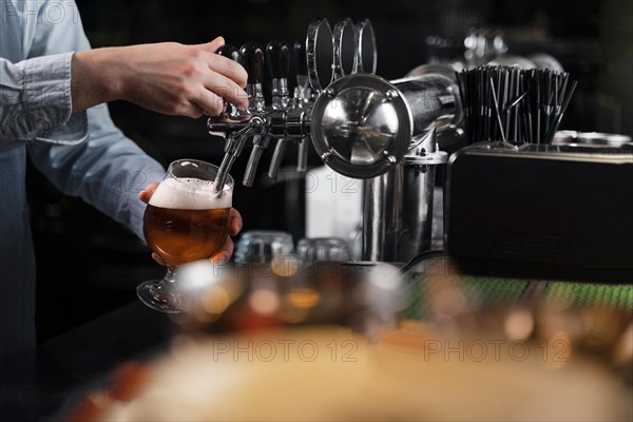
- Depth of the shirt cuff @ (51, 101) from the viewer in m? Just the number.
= 1.63
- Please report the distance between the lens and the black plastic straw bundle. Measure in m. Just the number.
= 1.58
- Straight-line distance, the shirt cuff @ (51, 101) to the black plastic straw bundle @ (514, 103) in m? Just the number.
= 0.52
